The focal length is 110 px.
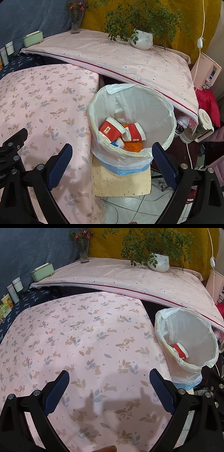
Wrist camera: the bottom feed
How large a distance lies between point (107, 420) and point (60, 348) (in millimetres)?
216

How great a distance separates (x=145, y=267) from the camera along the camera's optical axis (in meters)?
0.633

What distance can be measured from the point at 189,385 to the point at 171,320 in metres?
0.244

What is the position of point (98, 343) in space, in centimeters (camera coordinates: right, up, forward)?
(-3.4, -0.9, 26.9)

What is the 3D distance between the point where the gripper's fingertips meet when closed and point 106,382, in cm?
9.4

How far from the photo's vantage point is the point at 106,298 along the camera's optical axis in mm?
408

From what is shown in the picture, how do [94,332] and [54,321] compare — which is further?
[54,321]

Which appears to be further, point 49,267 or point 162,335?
point 49,267

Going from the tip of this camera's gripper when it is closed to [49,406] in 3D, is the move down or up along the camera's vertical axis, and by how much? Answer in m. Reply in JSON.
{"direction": "down", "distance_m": 0.017}

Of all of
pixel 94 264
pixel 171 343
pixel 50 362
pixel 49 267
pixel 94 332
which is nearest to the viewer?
pixel 50 362

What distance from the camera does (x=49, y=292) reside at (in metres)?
0.623

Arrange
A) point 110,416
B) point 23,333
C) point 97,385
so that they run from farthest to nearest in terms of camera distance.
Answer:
1. point 23,333
2. point 97,385
3. point 110,416

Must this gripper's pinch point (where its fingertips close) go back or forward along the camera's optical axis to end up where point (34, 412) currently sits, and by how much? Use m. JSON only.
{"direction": "back", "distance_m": 0.088}

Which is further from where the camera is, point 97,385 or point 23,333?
point 23,333

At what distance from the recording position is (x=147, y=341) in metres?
0.263

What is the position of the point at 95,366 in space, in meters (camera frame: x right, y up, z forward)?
(-0.036, -0.059, 0.231)

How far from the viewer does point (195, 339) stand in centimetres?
34.5

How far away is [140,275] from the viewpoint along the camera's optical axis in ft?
1.664

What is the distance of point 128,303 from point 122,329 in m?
0.132

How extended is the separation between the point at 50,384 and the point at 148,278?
23.83 inches

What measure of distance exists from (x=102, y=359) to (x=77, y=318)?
0.178 m

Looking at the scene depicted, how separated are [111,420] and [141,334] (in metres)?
0.221

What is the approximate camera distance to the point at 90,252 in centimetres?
88.7

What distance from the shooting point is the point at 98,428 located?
0.484 feet

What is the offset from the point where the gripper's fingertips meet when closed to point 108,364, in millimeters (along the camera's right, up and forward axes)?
(-4, -20, 103)

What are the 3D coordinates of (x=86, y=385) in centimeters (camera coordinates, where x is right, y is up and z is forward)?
(-5.4, -9.7, 20.4)

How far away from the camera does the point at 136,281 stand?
0.438 m
